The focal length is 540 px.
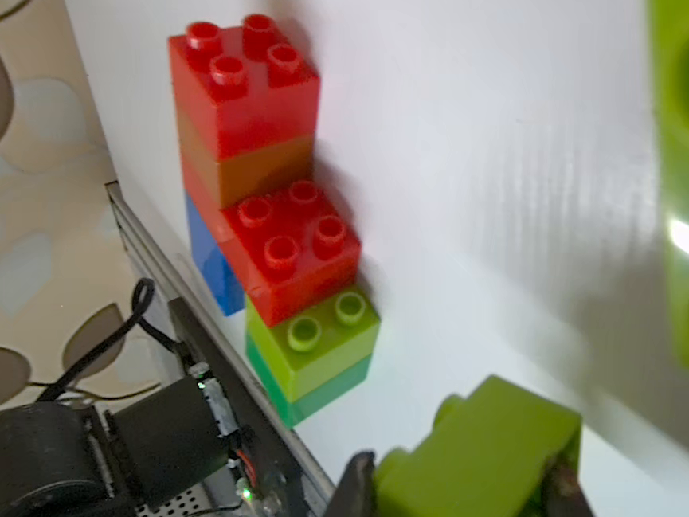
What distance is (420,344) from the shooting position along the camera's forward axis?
0.154 metres

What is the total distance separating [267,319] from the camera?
174 mm

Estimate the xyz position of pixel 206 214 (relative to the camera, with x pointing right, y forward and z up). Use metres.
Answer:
(-0.042, 0.187, 0.015)

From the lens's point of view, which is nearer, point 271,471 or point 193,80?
point 193,80

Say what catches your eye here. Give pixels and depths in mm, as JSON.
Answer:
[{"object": "lime lego brick", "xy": [467, 513], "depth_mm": 87}]

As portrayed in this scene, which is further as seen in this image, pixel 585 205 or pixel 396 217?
pixel 396 217

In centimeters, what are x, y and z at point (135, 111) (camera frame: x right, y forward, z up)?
(-13.1, 37.4, 9.1)

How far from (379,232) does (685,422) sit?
8.9 cm

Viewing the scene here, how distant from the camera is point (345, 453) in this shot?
249mm

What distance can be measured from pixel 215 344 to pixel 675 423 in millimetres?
356

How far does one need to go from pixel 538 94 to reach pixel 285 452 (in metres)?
0.284

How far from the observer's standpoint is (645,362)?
0.278ft

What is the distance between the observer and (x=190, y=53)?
0.154 meters

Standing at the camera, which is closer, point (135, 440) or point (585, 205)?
point (585, 205)

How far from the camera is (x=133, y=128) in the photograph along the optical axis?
400mm

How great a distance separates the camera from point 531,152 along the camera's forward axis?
89mm

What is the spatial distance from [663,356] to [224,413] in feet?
1.156

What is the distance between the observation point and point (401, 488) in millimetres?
92
